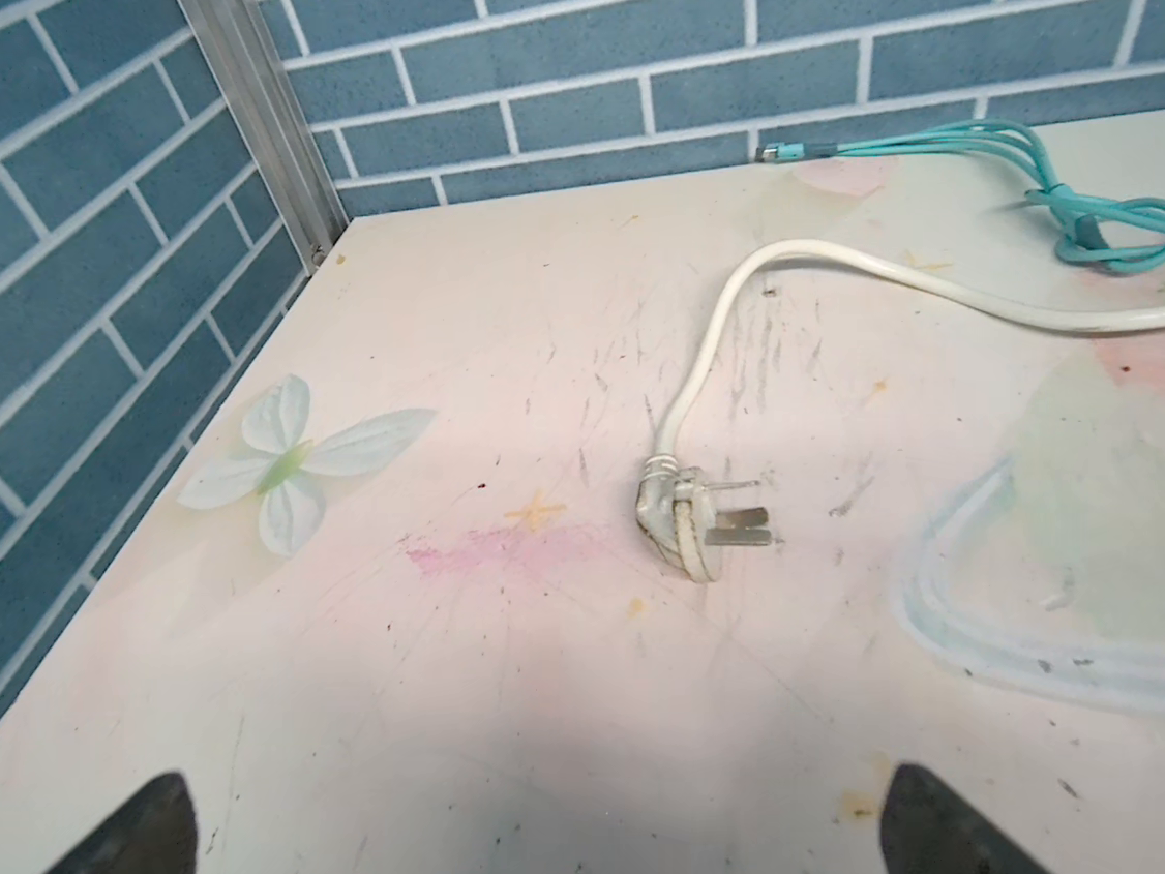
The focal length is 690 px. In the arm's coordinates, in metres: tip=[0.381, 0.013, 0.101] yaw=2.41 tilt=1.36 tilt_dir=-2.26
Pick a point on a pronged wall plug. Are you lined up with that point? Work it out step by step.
Pronged wall plug: pixel (683, 516)
Spot straight below the gripper: below the picture
Offset right in the picture ≈ 0.031 m
Offset up in the picture ≈ 0.114 m
Picture right, in the arm's axes = (cos(yaw), sin(yaw)) = (cos(2.41), sin(2.41)) = (-0.744, 0.668)
Picture up, in the arm's axes = (-sin(yaw), cos(yaw)) = (-0.668, -0.744)
Move = offset right × picture right + offset up × picture up = 0.031 × (-0.744, 0.668) + 0.114 × (-0.668, -0.744) = (-0.099, -0.064) m
New position = tip + move = (0.381, 0.013) + (-0.099, -0.064) = (0.282, -0.051) m
Length of the move = √((-0.099)² + (-0.064)²) = 0.118 m
Lined up (within 0.02 m)? 0.118 ≥ 0.02, so no
